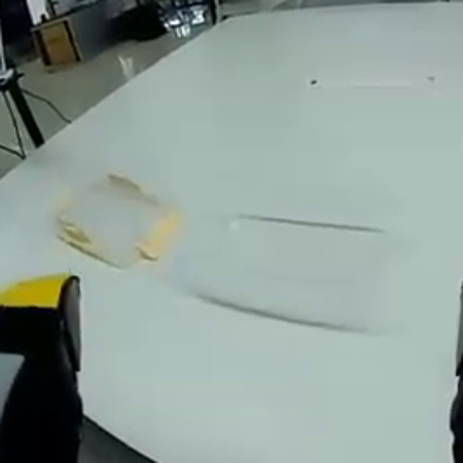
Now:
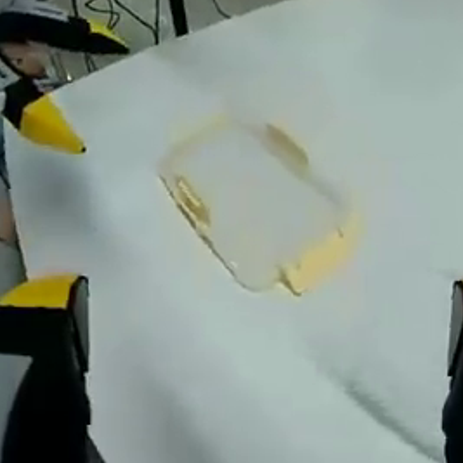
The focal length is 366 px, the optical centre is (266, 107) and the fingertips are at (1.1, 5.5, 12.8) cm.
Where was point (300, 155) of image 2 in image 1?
[149, 195]
